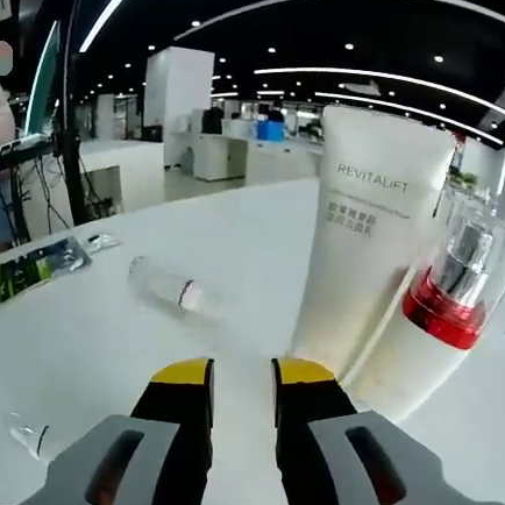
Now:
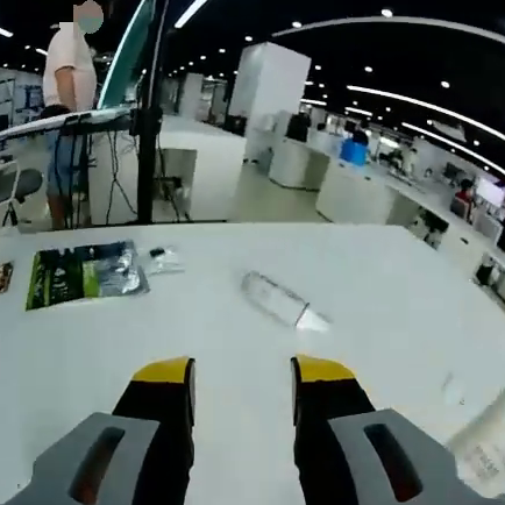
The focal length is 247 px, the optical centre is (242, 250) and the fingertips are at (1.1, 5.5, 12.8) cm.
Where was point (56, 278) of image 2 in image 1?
[16, 277]
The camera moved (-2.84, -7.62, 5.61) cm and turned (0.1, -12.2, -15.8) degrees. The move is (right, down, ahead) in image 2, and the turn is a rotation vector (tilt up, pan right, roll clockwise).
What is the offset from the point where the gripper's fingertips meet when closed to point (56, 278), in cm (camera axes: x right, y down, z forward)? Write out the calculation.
Same point in image 1: (16, 277)
Lens distortion: too large to triangulate
Depth by eye ~ 23.9 cm
Right of the camera ~ -23.0 cm
Down from the camera ~ 3.4 cm
From the fingertips = (right, down, depth) - fingertips = (-23.0, 3.4, 23.9) - (1.1, 5.5, 12.8) = (-24.1, -2.1, 11.1) cm
Between the fingers? no
